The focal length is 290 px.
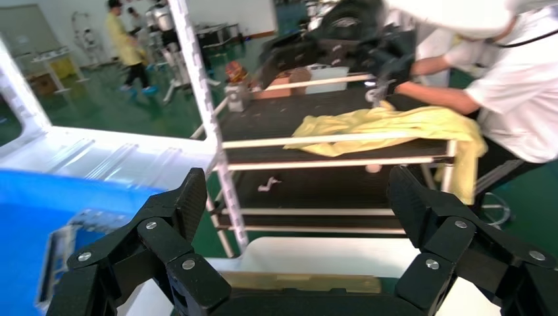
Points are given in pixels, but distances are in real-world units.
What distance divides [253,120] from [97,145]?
35.08 inches

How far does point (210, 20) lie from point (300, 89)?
196.17 inches

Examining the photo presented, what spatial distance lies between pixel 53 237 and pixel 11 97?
1.485ft

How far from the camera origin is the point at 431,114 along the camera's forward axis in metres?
1.122

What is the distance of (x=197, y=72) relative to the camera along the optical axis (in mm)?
567

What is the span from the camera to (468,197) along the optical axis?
3.696 feet

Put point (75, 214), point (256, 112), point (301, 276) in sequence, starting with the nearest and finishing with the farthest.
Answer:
1. point (75, 214)
2. point (301, 276)
3. point (256, 112)

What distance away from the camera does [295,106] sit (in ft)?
5.250

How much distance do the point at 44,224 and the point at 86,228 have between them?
0.083 meters

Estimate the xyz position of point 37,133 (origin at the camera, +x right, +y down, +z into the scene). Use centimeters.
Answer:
(-60.1, -6.8, 70.3)

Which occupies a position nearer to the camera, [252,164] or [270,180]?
[252,164]

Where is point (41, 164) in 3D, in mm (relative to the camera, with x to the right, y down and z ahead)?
(-528, 8, 627)

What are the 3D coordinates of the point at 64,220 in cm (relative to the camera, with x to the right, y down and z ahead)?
(-36.6, 10.0, 48.4)

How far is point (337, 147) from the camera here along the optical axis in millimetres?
1113

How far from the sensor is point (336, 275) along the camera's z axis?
0.651m

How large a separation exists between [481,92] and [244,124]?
3.330ft

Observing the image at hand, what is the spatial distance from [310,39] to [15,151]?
0.744 m

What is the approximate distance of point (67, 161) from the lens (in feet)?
2.087

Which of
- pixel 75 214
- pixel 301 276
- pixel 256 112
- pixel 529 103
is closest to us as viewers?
pixel 75 214

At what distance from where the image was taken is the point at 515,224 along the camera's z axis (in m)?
1.716

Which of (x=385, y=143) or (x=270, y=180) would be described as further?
(x=270, y=180)

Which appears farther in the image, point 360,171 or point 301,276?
point 360,171

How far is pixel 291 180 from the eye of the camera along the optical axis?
1.606m
